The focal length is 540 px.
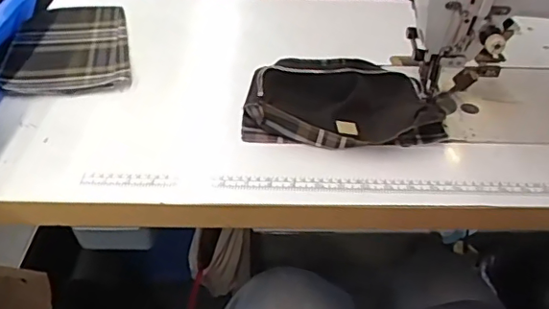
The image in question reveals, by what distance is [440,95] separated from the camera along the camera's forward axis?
68.9cm

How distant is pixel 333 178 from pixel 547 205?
0.228 meters

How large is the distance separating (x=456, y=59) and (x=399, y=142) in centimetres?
12.3

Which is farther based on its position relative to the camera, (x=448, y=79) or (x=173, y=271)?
(x=173, y=271)

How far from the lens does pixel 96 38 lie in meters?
0.798

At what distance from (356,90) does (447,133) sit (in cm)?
12.3

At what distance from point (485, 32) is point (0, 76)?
0.594 metres

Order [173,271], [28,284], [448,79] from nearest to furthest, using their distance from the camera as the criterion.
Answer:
[448,79]
[28,284]
[173,271]

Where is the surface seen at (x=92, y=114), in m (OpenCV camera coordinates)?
(-0.222, -0.049, 0.667)

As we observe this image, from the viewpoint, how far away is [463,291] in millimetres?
1099

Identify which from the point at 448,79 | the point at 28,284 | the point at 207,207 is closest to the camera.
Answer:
the point at 207,207

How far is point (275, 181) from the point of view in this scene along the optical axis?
0.577 metres

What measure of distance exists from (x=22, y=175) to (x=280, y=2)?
52.2 centimetres

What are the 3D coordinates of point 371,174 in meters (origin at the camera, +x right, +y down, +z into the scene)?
(0.108, 0.022, 0.588)

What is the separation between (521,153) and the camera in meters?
0.625

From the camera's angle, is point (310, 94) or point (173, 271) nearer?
point (310, 94)

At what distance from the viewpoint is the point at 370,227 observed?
1.893 ft

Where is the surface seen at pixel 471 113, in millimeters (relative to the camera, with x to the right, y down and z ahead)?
(254, -52, 678)

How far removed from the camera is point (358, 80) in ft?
2.218

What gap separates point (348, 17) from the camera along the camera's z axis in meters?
0.937

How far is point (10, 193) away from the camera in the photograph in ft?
1.823

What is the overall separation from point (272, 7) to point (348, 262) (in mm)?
524

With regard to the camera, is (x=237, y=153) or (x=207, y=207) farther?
(x=237, y=153)
